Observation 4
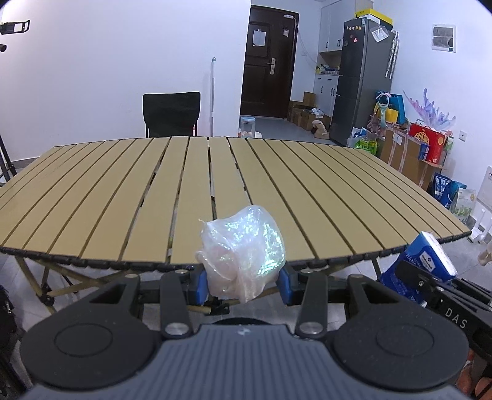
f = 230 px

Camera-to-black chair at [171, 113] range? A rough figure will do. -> About 128 centimetres from the camera.
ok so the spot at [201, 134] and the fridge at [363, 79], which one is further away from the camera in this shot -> The farther one is the fridge at [363, 79].
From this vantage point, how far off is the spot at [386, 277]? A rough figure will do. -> Depth: 20 centimetres.
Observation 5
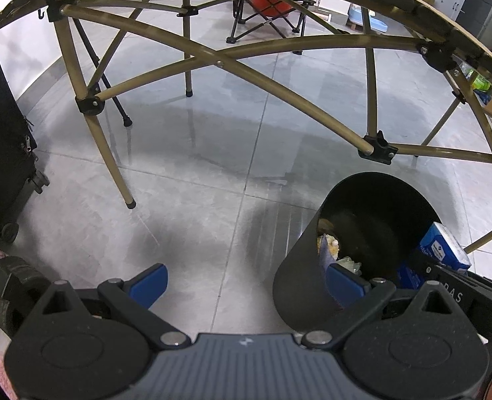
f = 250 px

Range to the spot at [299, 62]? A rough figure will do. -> About 95 centimetres.
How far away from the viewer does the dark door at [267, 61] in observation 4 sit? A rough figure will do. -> Approximately 354 centimetres.
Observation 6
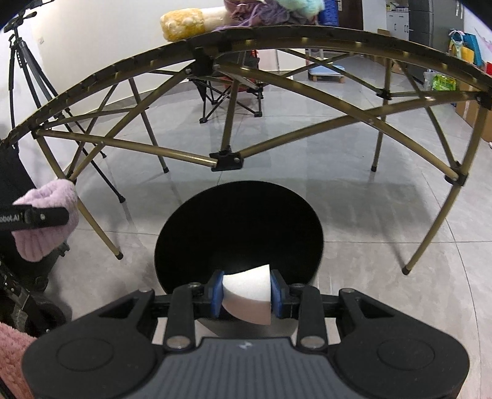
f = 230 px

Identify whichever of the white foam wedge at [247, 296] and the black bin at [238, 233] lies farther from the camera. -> The black bin lies farther out.
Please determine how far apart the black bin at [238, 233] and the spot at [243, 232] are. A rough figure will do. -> roughly 1 centimetre
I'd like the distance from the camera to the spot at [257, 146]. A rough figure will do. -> Roughly 31 centimetres from the viewpoint.
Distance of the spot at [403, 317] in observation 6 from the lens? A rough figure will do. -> Around 6 centimetres.
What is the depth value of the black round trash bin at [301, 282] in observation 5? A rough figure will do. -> I'd say 29 centimetres.
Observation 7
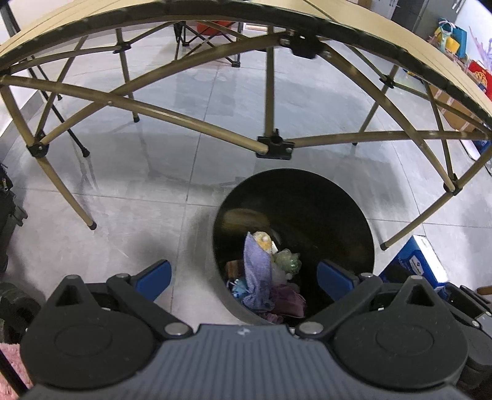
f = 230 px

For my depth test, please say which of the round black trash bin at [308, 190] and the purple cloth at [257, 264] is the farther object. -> The purple cloth, it's more distant.
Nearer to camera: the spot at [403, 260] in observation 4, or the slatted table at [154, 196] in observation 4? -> The spot at [403, 260] in observation 4 is nearer the lens.
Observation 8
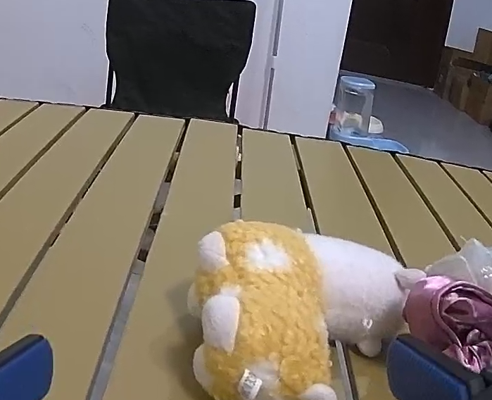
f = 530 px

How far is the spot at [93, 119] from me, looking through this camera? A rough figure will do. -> Depth: 55 centimetres.
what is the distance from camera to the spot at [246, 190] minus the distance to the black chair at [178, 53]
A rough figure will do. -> Looks like -81 centimetres.
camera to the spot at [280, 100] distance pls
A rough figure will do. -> About 177 centimetres.
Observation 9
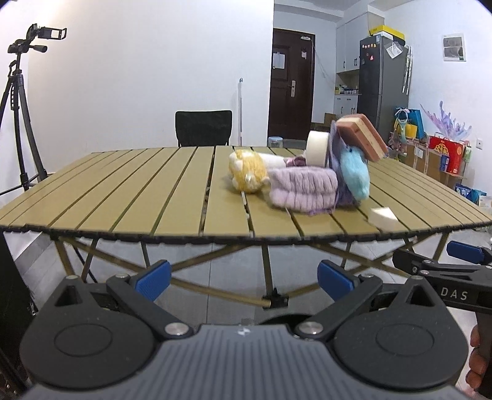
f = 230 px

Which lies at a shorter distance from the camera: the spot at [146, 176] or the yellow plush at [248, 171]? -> The yellow plush at [248, 171], it seems.
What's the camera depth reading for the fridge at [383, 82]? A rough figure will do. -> Roughly 215 centimetres from the viewpoint.
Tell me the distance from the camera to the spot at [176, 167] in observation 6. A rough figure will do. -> It's about 90 centimetres away.
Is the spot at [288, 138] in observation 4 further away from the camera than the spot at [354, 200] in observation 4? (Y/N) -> Y
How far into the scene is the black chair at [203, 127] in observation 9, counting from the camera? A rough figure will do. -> 137 centimetres.
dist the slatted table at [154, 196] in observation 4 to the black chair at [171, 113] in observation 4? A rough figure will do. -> Straight line: 111 centimetres.
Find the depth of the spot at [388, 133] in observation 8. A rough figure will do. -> 266 centimetres, roughly.
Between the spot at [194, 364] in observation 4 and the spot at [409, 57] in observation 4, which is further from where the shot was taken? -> The spot at [409, 57] in observation 4, I'd say.
